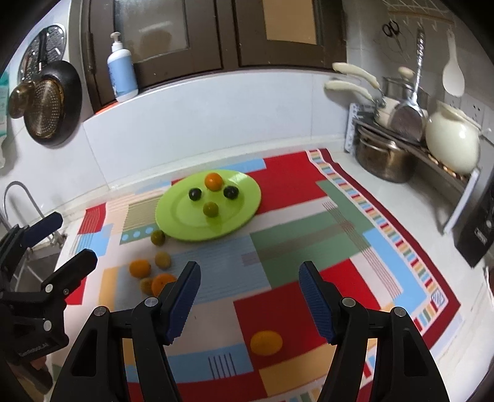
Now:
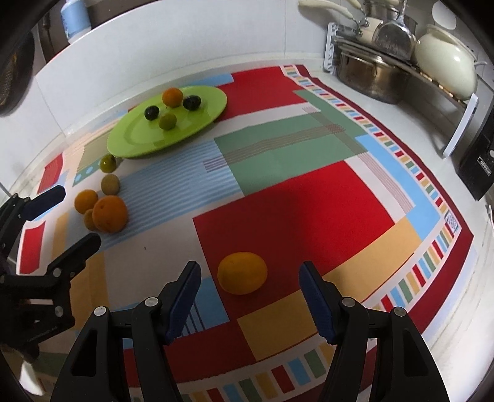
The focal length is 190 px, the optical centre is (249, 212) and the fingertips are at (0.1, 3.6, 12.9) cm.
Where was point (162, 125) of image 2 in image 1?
[206, 212]
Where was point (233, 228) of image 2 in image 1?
[262, 312]
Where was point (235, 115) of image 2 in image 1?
[267, 210]
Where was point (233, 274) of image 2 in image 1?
[260, 343]
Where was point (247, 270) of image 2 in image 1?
[269, 341]
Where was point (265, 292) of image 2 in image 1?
[280, 354]
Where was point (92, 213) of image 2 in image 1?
[152, 285]
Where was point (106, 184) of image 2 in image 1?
[160, 260]
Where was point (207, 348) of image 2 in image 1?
[235, 387]
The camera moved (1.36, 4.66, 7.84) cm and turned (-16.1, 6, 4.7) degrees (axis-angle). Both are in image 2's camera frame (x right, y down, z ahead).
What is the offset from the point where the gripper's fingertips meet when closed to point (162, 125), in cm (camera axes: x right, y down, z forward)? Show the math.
In image 1: (206, 212)
Lens distortion: too large to triangulate
Estimated depth: about 24.6 cm
Right of the camera: about -13.3 cm
Down from the camera: about -13.2 cm
From the fingertips = (right, down, depth) - fingertips = (-13.3, -13.2, 24.6) - (0.1, 3.6, 12.9) = (-13.4, -16.8, 11.7) cm
Would the fingertips close on that exact spot? no
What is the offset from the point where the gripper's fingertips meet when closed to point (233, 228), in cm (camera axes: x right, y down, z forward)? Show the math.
In image 1: (262, 312)
Lens distortion: too large to triangulate
Estimated depth: about 16.9 cm
Right of the camera = (x - centre x) * depth / focal length = (233 - 249) * 16.9 / 190 = -1.4 cm
Down from the camera = (y - centre y) * depth / focal length = (228 - 212) * 16.9 / 190 = 1.4 cm
From the fingertips = (right, down, depth) - fingertips = (-1.4, 1.4, 16.9) - (0.1, 3.6, 12.9) = (-1.5, -2.2, 4.0) cm
Would the fingertips close on that exact spot? no
